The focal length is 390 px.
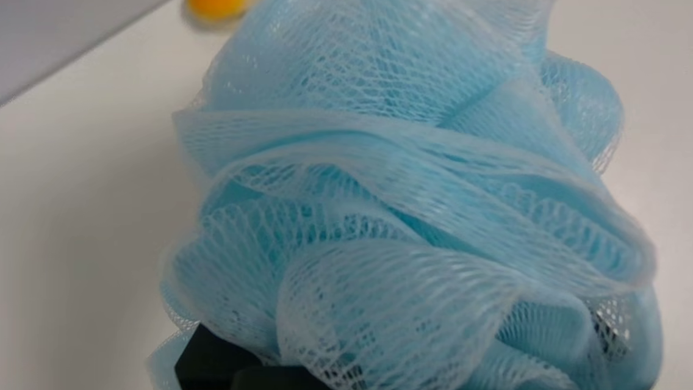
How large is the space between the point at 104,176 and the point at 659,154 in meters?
0.46

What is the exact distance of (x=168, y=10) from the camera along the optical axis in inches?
13.55

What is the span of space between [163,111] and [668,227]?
426 mm

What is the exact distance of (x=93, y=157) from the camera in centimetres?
34.4

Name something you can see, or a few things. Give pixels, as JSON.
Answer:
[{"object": "pouf", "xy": [409, 210]}]

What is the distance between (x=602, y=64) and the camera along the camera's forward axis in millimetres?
317

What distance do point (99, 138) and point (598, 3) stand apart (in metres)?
0.44

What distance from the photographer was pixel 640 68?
0.31 meters

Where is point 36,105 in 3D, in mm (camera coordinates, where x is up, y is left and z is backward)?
(81, 279, -349)

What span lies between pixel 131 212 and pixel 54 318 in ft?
0.38

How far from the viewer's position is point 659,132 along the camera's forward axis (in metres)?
0.31

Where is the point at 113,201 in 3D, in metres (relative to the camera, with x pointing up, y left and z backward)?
(-0.005, 0.203, -0.341)

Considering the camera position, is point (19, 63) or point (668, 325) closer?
point (668, 325)

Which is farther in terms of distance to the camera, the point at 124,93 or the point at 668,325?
the point at 124,93

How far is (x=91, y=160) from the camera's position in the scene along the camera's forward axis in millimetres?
344

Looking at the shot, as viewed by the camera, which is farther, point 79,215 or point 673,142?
point 79,215

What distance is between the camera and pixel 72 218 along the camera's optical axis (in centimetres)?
34.3

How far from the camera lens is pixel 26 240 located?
345mm
